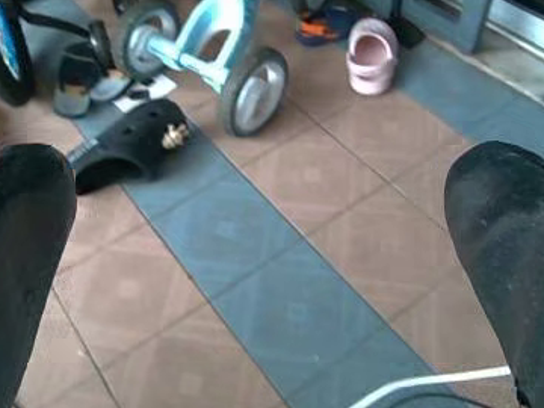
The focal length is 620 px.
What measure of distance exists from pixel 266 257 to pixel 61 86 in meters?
0.570

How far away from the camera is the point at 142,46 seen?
3.901ft

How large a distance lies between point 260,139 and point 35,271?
108.4cm

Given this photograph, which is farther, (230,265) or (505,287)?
(230,265)

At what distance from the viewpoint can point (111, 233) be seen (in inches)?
41.35

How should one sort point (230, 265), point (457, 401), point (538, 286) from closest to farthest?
point (538, 286) → point (457, 401) → point (230, 265)

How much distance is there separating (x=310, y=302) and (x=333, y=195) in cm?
20.6

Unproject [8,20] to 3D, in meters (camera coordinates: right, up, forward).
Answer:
(-0.516, 0.358, 1.136)

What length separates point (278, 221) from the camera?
1.055 meters

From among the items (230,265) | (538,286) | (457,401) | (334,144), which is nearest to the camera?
(538,286)

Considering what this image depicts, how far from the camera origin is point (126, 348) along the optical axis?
935mm

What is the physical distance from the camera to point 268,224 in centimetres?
105.2

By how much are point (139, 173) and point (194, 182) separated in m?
0.107

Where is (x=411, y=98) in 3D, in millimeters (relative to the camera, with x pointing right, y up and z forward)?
(271, 206, 1205)

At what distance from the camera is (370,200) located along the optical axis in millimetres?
1073

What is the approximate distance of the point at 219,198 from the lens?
3.562 feet

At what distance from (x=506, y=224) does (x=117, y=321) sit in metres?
0.933

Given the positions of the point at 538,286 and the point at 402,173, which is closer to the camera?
the point at 538,286

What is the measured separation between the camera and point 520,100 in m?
1.191

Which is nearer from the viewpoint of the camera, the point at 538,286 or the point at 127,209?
the point at 538,286

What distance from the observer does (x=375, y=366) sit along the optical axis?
2.997ft

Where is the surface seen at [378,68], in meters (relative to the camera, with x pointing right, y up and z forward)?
(0.203, 0.260, 1.174)

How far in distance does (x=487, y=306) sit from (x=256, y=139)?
3.529ft
